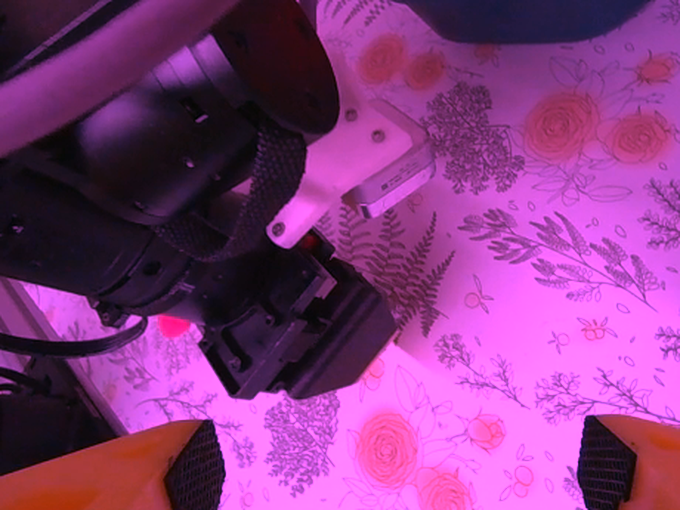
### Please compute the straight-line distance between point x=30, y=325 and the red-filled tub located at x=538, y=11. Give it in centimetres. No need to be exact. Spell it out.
fifty-one centimetres

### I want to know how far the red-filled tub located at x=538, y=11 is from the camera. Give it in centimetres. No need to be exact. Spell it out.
twenty-six centimetres

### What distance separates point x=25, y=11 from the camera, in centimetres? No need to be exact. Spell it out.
thirteen centimetres

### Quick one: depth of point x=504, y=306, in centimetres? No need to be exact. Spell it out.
twenty-nine centimetres

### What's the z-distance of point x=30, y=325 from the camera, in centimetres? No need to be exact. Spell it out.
fifty-six centimetres

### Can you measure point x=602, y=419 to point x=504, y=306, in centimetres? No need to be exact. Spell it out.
twenty-one centimetres

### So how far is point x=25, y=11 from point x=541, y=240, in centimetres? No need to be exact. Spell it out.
twenty-three centimetres

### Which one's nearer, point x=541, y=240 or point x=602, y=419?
point x=602, y=419

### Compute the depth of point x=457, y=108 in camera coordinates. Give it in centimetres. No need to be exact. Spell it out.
thirty-four centimetres

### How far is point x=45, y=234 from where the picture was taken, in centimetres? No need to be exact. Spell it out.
seventeen centimetres

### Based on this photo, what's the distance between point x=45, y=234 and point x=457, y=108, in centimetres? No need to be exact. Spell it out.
twenty-four centimetres

